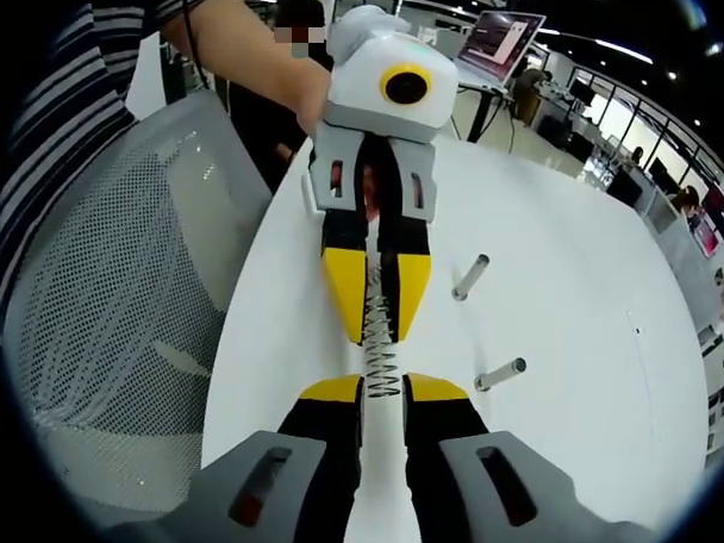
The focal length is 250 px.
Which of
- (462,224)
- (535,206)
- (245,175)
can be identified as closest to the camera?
(245,175)

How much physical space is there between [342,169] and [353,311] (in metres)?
0.080

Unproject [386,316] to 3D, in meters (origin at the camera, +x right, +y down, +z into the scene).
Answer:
(0.013, 0.024, 0.136)

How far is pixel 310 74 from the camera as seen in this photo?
18.2 cm

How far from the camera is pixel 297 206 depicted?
303 mm

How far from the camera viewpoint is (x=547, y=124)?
10.198 feet

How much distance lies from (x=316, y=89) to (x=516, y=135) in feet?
13.768

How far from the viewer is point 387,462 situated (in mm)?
146

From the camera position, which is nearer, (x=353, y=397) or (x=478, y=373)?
(x=353, y=397)

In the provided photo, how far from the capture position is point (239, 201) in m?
0.266

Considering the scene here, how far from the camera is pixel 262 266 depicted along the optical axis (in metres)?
0.245

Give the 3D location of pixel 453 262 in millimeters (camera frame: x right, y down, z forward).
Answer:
(101, -10, 268)

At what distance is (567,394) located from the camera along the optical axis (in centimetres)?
17.3

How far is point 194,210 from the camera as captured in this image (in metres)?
0.206

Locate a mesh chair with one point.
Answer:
[116,284]

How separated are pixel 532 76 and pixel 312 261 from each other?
5436mm

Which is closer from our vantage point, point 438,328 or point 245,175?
point 438,328

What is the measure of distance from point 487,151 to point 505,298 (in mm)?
412
